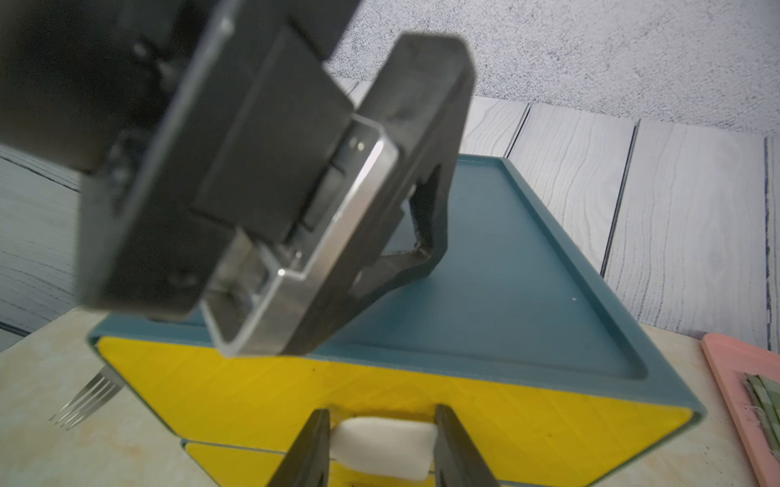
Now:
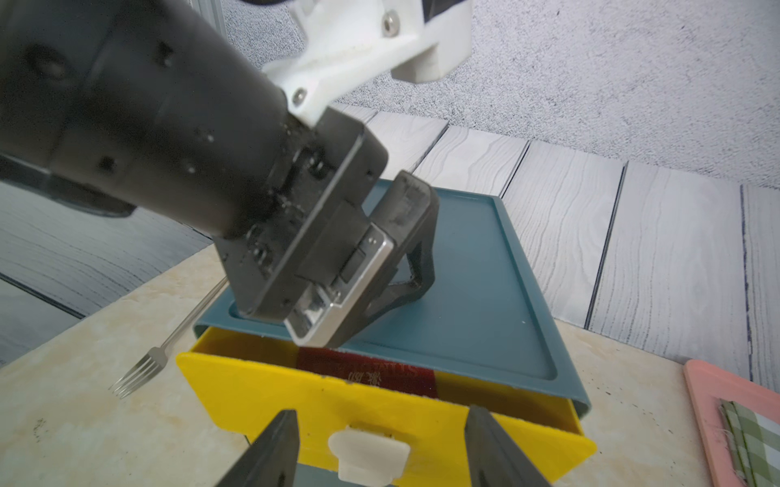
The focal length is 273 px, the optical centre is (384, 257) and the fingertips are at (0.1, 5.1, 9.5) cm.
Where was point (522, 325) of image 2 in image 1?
[575, 306]
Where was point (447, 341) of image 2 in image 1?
[474, 334]
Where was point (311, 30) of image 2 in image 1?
out of view
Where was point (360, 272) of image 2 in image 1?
[335, 207]
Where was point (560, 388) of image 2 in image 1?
[660, 392]
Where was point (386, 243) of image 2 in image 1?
[383, 147]
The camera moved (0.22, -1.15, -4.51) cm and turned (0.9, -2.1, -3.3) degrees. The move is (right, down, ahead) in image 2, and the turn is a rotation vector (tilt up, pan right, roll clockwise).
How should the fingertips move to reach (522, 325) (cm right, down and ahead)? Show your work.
Match in image 1: (575, 306)
Lens distortion: small
Corrected for the turn = (575, 306) rotated by (-0.9, 2.1, 3.3) degrees = (588, 323)
Disparity in x = 588 - 522 = 66 px
Pixels from centre = 588 - 384 = 204 px
Depth = (focal length * move right - pixels from centre * move ahead) / disparity = (273 * 0.22 - 204 * (-4.51)) / 66 = (60.06 - (-920.04)) / 66 = 980.1 / 66 = 14.8 cm
Right of the camera ~ 7.5 cm
Down from the camera ~ 3.4 cm
From the fingertips = (right, down, depth) - fingertips = (7.5, 3.4, 14.8) - (0.1, 5.1, 9.5) = (7.4, -1.7, 5.3) cm
Would the fingertips close on that exact spot? no
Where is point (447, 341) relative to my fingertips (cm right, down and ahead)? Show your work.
Match in image 1: (474, 334)
Lens distortion: small
Corrected for the turn = (474, 334) rotated by (-0.9, 2.1, 3.3) degrees = (481, 345)
Disparity in x = 481 - 447 = 34 px
Pixels from centre = 481 - 384 = 97 px
Depth = (focal length * move right - pixels from centre * move ahead) / disparity = (273 * 0.22 - 97 * (-4.51)) / 34 = (60.06 - (-437.47)) / 34 = 497.53 / 34 = 14.6 cm
Right of the camera ~ 3.3 cm
Down from the camera ~ 4.2 cm
From the fingertips = (right, down, depth) - fingertips = (3.3, 4.2, 14.6) - (0.1, 5.1, 9.5) = (3.2, -0.9, 5.1) cm
Would the fingertips close on that exact spot? no
